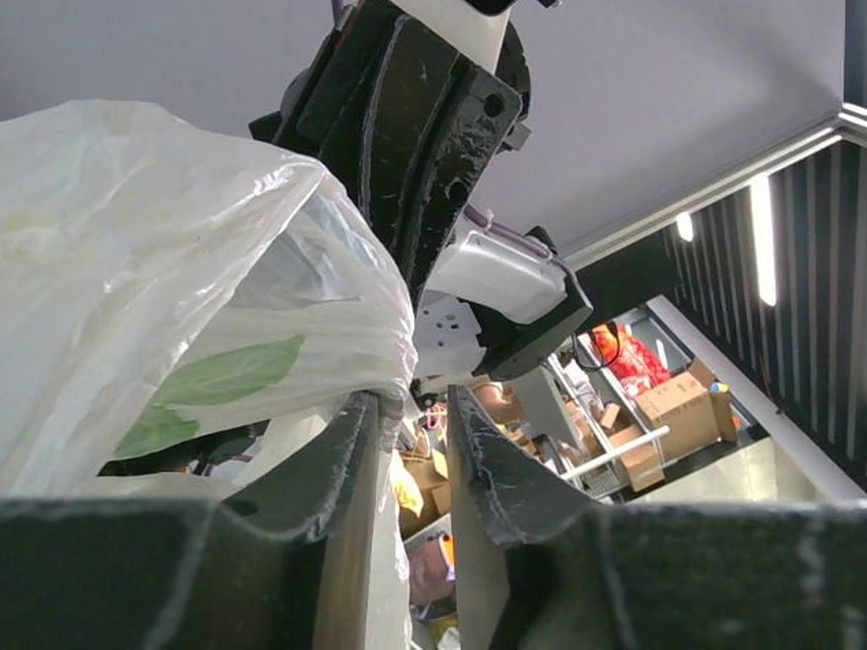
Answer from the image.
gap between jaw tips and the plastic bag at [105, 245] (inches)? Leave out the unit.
3.1
